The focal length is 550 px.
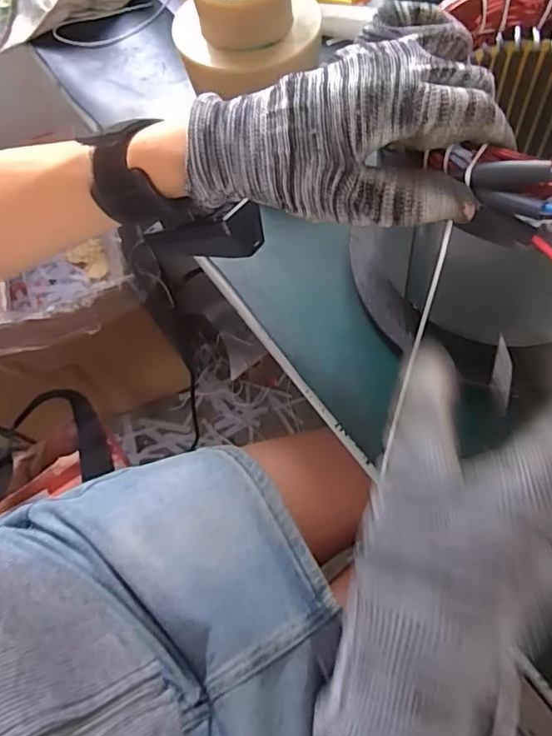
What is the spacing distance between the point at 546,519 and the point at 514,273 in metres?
0.182

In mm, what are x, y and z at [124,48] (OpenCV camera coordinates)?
(-151, -325, 495)

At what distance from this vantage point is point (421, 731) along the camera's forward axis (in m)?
0.193

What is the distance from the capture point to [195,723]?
44.8 cm

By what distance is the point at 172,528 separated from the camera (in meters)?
0.491

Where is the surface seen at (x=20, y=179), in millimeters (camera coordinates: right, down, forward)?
(-131, -103, 276)

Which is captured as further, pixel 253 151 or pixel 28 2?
pixel 28 2

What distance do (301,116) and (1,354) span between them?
0.668 meters

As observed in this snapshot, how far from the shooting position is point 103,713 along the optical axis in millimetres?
377

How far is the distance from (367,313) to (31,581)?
29.3 cm

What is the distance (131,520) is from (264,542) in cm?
11.1

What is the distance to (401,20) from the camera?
212mm

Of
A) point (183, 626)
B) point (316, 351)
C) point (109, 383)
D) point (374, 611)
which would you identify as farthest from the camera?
point (109, 383)

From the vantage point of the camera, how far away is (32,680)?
344 millimetres

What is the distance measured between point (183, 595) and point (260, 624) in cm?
6.0

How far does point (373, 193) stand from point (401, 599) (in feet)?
0.483

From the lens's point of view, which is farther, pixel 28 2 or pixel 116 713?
pixel 28 2

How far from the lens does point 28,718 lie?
1.085 feet

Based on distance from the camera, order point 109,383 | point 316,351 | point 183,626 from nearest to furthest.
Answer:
point 316,351, point 183,626, point 109,383

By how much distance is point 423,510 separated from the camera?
0.668ft

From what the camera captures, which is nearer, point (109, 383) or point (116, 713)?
point (116, 713)

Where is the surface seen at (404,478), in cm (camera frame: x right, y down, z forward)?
(4.8, 3.4, 21.0)

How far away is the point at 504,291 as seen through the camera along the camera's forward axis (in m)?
0.329
